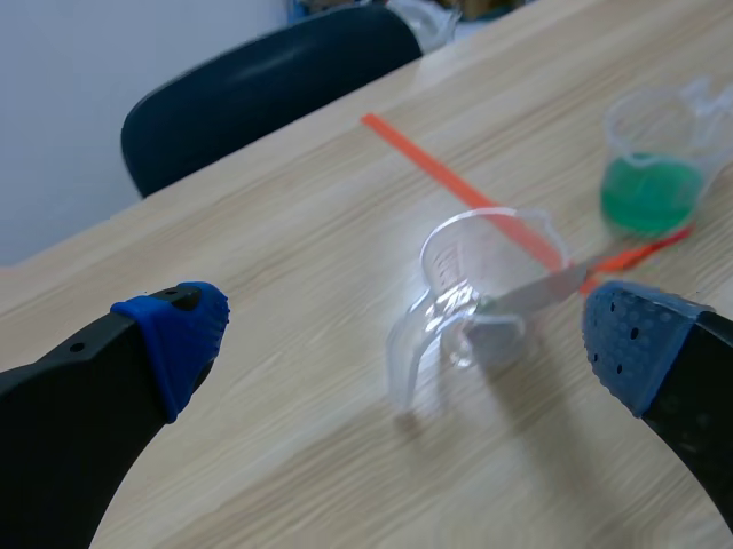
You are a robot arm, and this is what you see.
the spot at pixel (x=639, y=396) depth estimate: 90 mm
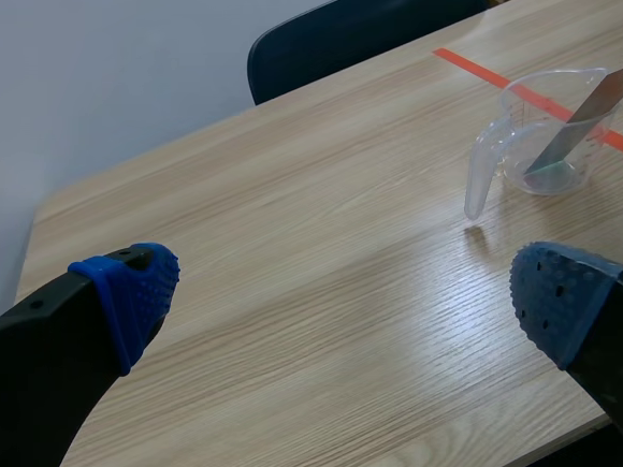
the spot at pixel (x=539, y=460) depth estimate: 280 mm
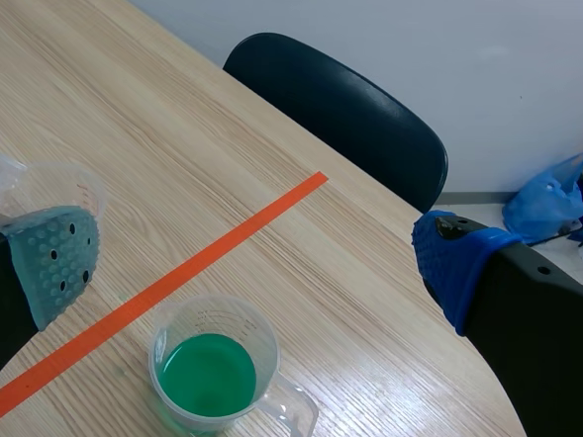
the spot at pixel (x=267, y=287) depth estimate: 418 mm
